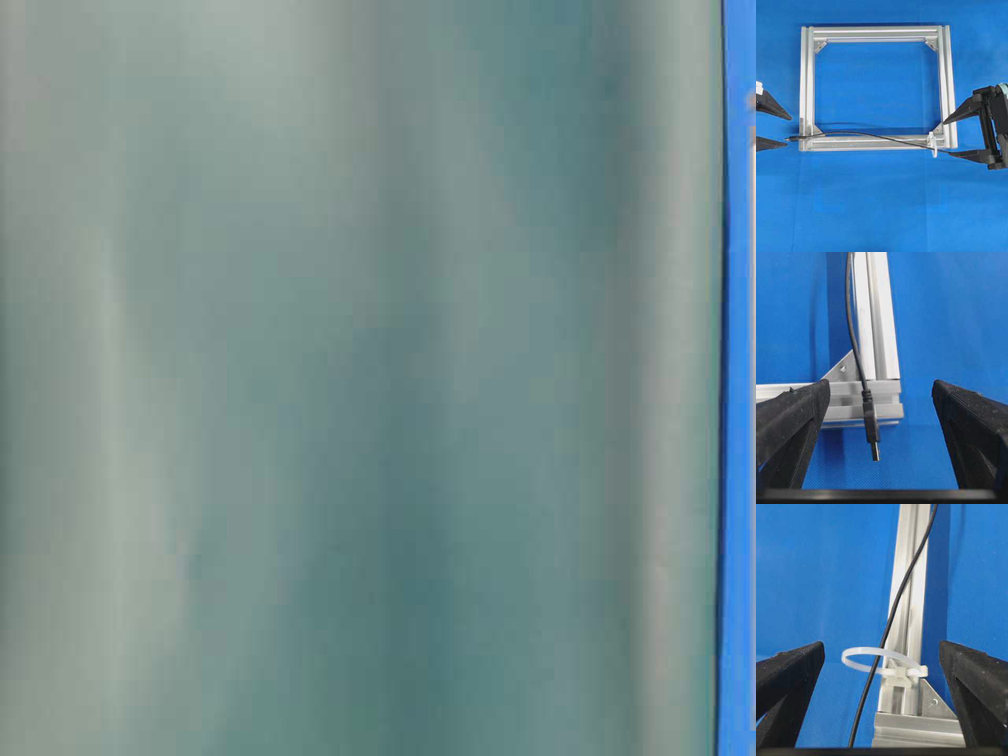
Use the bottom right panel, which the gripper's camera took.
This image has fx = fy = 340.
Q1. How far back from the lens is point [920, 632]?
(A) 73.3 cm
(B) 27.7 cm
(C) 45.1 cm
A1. B

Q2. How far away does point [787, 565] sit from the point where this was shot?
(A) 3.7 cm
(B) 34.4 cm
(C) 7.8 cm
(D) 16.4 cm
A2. B

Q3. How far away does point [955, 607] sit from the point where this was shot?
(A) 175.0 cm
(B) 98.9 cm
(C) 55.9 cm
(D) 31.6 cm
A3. D

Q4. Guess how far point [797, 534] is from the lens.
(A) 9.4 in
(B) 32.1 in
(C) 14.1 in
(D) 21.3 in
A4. C

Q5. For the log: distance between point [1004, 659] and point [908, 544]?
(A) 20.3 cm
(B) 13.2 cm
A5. B

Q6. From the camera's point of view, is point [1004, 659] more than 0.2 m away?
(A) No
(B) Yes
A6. B

